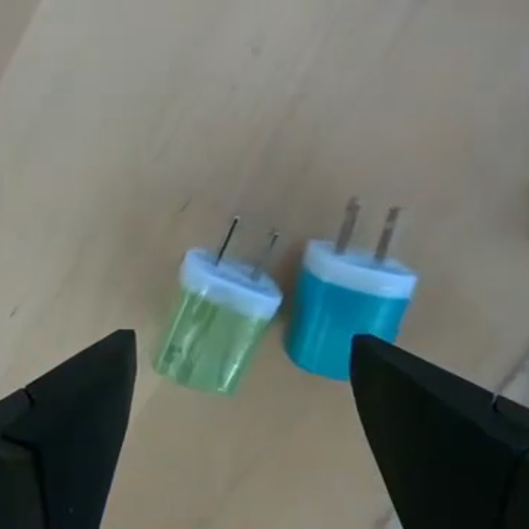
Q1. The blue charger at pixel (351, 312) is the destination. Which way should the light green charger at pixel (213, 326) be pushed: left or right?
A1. Right.

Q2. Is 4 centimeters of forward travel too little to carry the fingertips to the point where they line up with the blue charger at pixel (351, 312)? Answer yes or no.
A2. No.

